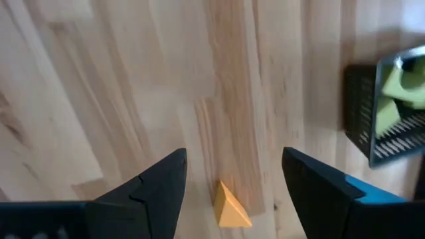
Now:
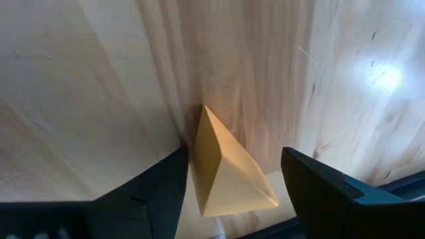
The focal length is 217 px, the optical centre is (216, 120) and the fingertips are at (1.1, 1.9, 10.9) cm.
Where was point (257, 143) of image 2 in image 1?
[244, 199]
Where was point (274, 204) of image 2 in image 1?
[250, 225]
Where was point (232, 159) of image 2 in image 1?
[231, 201]
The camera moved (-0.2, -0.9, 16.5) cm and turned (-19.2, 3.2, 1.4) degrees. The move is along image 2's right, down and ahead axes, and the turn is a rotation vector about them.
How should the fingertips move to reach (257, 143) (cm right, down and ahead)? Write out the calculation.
In image 1: (244, 199)
Lens distortion: small, but the point shifts too little to triangulate reliably
Depth by eye ≈ 11.2 cm
Right of the camera = (x - centre x) · depth / focal length = (257 - 216) · 11.2 / 217 = 2.1 cm
Down from the camera = (y - centre y) · depth / focal length = (143 - 120) · 11.2 / 217 = 1.2 cm
Offset = (right, down, depth) - fingertips = (2.1, 1.2, 11.2) - (1.1, 1.9, 10.9) = (1.0, -0.7, 0.3) cm
Between the fingers? maybe
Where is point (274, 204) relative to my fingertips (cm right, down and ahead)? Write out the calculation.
In image 1: (250, 225)
Lens distortion: small
With the camera's turn undone = (250, 225) rotated by (19.2, -3.2, -1.4) degrees = (236, 144)
Disparity in y = 144 - 204 = -60 px
Pixels from centre = 144 - 120 = 24 px
Depth = (focal length · move down - pixels from centre · move ahead) / disparity = (217 · (-0.9) - 24 · 16.5) / (-60) = (-195.3 - 396) / (-60) = -591.3 / (-60) = 9.9 cm
Right of the camera = (x - centre x) · depth / focal length = (274 - 216) · 9.9 / 217 = 2.6 cm
Down from the camera = (y - centre y) · depth / focal length = (204 - 120) · 9.9 / 217 = 3.8 cm
Offset = (right, down, depth) - fingertips = (2.6, 3.8, 9.9) - (1.1, 1.9, 10.9) = (1.5, 1.9, -1.0) cm
Between the fingers? maybe
